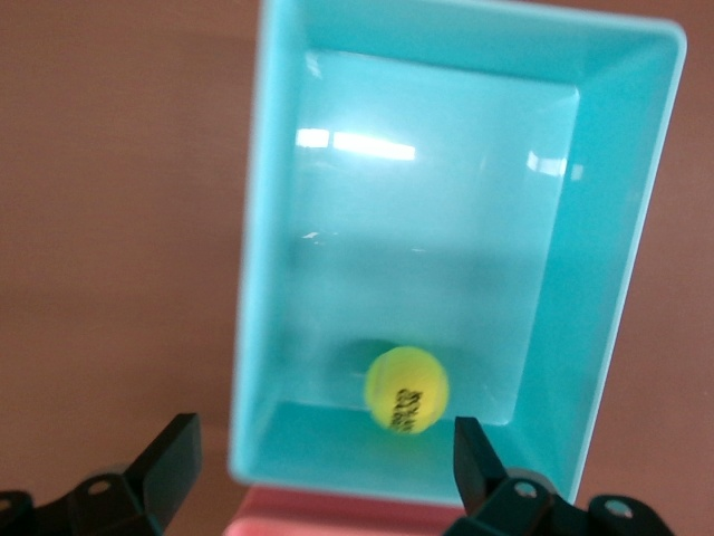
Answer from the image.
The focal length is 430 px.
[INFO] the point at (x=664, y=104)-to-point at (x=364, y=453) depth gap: 85 millimeters
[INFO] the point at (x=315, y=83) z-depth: 340 millimeters
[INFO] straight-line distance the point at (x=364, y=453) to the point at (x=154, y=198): 269 millimeters
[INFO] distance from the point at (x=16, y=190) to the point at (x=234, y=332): 215 millimeters
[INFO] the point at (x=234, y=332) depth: 379 millimeters
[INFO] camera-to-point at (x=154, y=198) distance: 357 millimeters
